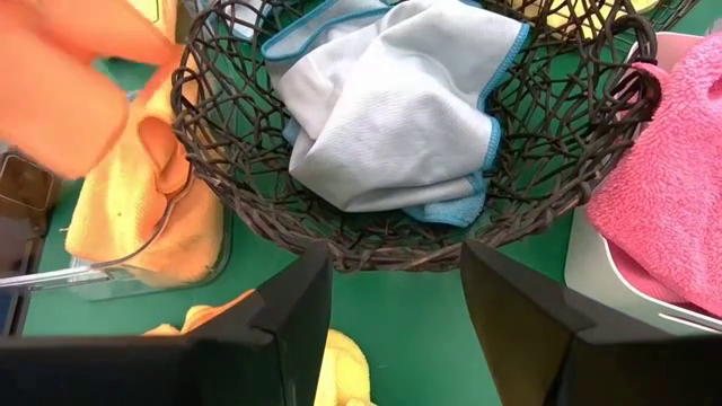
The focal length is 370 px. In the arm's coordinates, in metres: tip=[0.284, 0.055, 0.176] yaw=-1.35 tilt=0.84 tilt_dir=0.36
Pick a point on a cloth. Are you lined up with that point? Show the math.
Cloth: pixel (656, 204)
Where the gripper would land if lowered vertically: (410, 338)
Error right in the picture ≈ 0.138 m
Error up in the picture ≈ 0.056 m
Picture right, in the arm's axes = (cos(yaw), sin(yaw)) = (cos(-1.35), sin(-1.35)) = (0.219, -0.976)
Picture up, in the arm's axes = (-sin(yaw), cos(yaw)) = (0.976, 0.219)
Move = error right × picture right + error up × picture up = 0.138 × (0.219, -0.976) + 0.056 × (0.976, 0.219) = (0.085, -0.122) m
Target = tip + move = (0.284, 0.055) + (0.085, -0.122) = (0.369, -0.067) m
Length of the move = √(0.085² + (-0.122)²) = 0.149 m
Lined up (within 0.02 m)? 0.149 ≥ 0.02, so no
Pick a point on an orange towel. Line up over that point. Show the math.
Orange towel: pixel (137, 179)
Where the gripper would land if lowered vertically: (410, 338)
Error right in the picture ≈ -0.183 m
Error up in the picture ≈ 0.096 m
Picture right, in the arm's axes = (cos(yaw), sin(yaw)) = (cos(-1.35), sin(-1.35)) = (0.219, -0.976)
Picture up, in the arm's axes = (-sin(yaw), cos(yaw)) = (0.976, 0.219)
Move = error right × picture right + error up × picture up = -0.183 × (0.219, -0.976) + 0.096 × (0.976, 0.219) = (0.054, 0.200) m
Target = tip + move = (0.284, 0.055) + (0.054, 0.200) = (0.338, 0.255) m
Length of the move = √(0.054² + 0.200²) = 0.207 m
Lined up already (within 0.02 m)? 0.207 ≥ 0.02, so no
